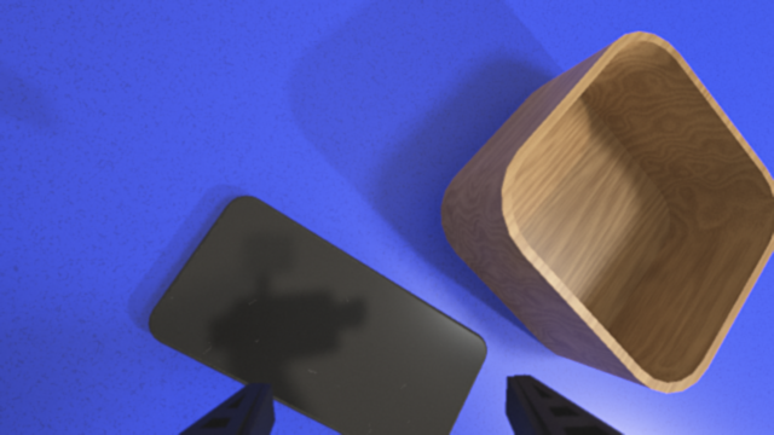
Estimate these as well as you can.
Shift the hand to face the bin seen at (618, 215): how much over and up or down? right by 15.4 cm, up by 1.7 cm
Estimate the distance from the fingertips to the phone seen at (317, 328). 8.8 cm
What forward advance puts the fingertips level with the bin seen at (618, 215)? 15.2 cm
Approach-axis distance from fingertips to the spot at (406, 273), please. 10.6 cm
